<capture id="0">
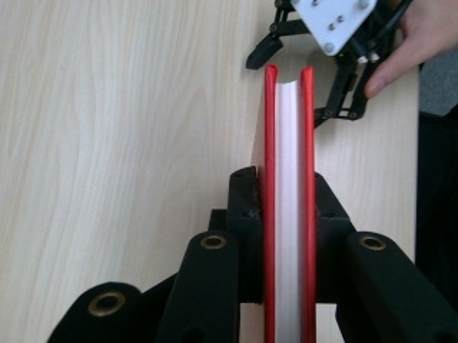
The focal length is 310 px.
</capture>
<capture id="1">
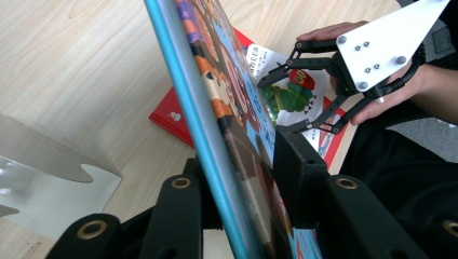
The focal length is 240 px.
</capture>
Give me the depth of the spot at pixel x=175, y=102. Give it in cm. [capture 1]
29.3
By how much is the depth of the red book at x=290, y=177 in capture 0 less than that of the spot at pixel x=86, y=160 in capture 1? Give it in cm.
18.2
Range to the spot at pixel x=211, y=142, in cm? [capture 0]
32.7
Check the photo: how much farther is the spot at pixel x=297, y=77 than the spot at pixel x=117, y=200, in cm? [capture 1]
6.9
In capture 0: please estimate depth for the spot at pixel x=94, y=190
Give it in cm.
32.1
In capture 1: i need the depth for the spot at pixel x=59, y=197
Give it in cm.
24.9
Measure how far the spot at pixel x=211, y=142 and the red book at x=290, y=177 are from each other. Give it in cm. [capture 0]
25.0
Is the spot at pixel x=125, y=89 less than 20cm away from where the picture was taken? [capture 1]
No
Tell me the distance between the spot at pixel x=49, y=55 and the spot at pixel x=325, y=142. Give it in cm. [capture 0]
31.3
